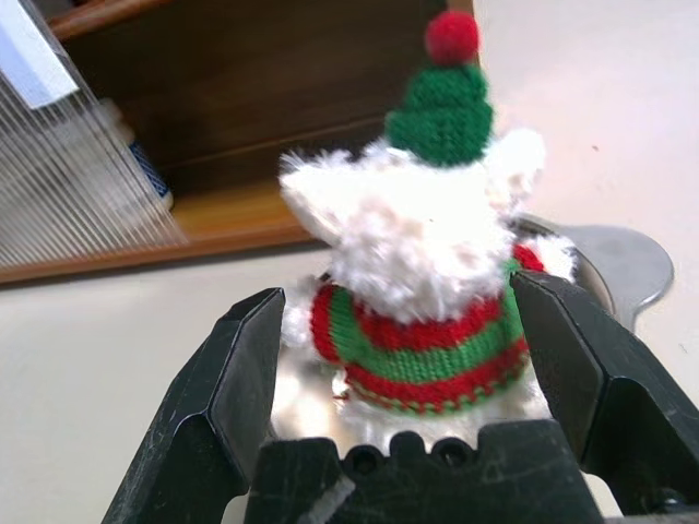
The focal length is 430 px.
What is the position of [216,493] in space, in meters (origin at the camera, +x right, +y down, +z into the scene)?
(-0.021, 0.038, 0.070)

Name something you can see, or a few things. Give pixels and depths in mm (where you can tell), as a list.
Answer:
- white bottle [128, 162]
- toy [425, 273]: 110 mm

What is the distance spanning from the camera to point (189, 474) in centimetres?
6.5

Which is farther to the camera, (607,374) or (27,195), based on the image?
(27,195)

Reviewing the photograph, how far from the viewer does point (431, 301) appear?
113mm

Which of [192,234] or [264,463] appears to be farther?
[192,234]

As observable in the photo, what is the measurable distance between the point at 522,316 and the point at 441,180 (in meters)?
0.043

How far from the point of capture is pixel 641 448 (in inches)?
2.59

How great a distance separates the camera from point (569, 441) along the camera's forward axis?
3.08 inches

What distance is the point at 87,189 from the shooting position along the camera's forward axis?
305 mm

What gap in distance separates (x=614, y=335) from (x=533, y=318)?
0.023 m

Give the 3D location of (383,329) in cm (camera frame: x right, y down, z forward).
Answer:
(1.2, 1.9, 12.7)

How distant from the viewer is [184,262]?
0.345 m

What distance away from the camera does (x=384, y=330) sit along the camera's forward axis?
0.416 feet

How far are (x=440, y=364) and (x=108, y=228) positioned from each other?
29.8cm

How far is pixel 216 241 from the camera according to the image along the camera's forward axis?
1.028ft

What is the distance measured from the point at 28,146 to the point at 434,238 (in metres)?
0.304

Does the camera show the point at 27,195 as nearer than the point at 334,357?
No
